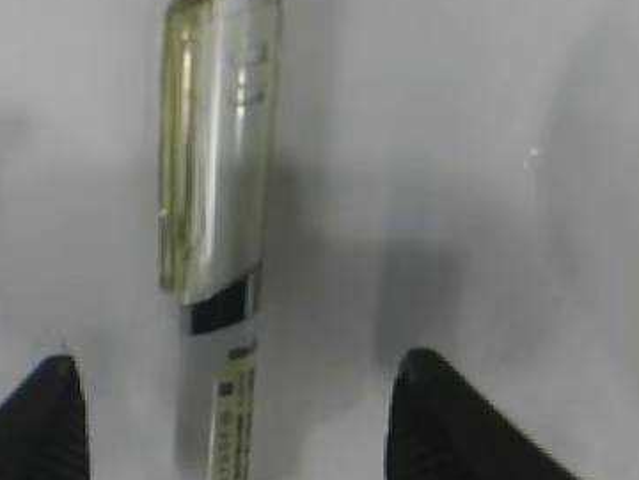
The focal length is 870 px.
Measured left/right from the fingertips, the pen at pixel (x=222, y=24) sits 1 millimeter to the left.
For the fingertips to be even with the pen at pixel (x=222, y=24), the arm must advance 15 millimeters.
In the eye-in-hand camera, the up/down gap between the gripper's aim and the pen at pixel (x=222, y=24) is 46 millimeters up.
